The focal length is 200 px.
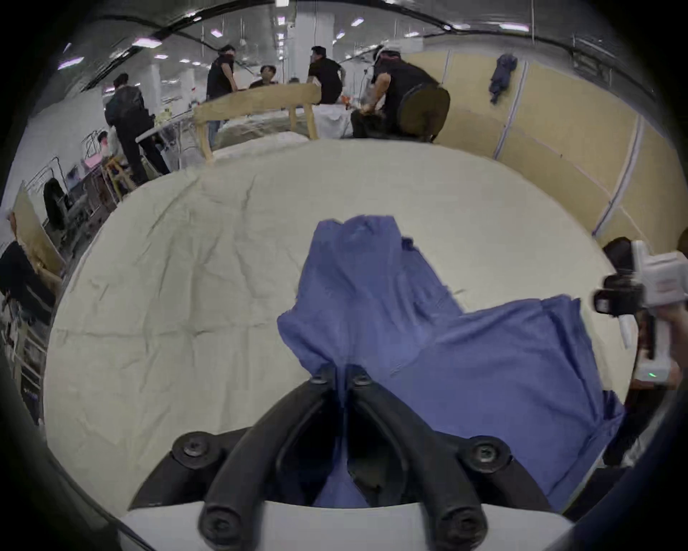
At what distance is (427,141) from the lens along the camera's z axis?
1.205m

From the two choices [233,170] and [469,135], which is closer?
[233,170]

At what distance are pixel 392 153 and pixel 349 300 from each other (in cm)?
61.6

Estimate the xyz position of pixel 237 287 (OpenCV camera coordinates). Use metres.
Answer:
(-0.138, 0.014, 0.240)

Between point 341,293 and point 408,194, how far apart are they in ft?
1.012

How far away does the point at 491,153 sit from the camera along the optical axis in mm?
1230

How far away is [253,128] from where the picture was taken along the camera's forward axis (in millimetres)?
1191

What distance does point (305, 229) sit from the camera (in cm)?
31.3

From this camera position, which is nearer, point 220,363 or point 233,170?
point 220,363

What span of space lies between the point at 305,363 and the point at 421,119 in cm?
151.9

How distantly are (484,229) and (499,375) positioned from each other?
0.304m

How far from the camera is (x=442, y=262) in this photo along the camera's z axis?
0.281m

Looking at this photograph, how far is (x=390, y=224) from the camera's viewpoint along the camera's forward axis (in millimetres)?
306

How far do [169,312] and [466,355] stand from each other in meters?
0.362

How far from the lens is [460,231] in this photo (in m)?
0.334

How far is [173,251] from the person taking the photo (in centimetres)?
27.7

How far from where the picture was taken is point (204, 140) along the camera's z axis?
1.928 feet

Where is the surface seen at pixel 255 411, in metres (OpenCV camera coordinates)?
(-0.084, 0.128, 0.155)

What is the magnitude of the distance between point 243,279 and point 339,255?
0.131 meters

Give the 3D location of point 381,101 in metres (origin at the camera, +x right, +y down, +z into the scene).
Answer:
(0.261, -1.228, 1.071)

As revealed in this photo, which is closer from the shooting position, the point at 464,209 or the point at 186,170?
the point at 464,209

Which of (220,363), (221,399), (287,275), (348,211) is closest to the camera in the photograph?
(221,399)

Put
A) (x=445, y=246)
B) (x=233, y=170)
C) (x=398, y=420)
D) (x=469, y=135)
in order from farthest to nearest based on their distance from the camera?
(x=469, y=135) → (x=233, y=170) → (x=445, y=246) → (x=398, y=420)
